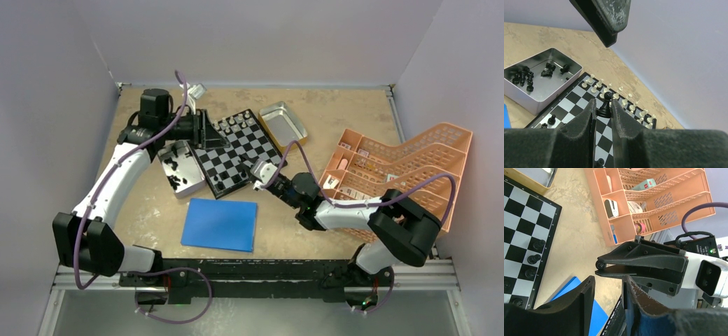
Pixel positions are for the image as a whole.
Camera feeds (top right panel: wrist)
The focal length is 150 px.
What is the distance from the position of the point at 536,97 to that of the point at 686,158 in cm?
38.1

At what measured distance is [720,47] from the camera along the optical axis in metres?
0.494

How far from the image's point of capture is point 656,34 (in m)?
0.619

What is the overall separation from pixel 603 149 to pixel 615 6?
0.294 m

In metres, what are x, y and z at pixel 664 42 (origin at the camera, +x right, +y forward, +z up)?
(0.186, 0.604, 0.162)

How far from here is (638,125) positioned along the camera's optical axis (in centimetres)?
8.3

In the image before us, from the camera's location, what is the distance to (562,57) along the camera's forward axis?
0.455m

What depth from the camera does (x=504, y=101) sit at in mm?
309

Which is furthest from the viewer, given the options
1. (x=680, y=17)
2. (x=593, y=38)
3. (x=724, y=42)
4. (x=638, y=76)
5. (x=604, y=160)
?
(x=593, y=38)

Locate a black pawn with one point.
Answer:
[606,102]

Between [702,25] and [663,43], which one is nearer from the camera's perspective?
[702,25]

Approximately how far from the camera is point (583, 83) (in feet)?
1.473

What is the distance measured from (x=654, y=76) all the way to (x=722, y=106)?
252 millimetres

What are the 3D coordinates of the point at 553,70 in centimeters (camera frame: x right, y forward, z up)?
(-18.7, 44.4, 4.1)

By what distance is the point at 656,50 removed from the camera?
63.0 cm

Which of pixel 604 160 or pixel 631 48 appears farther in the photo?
pixel 631 48

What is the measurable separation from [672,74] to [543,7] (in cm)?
56.1

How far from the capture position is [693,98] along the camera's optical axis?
56.6 centimetres
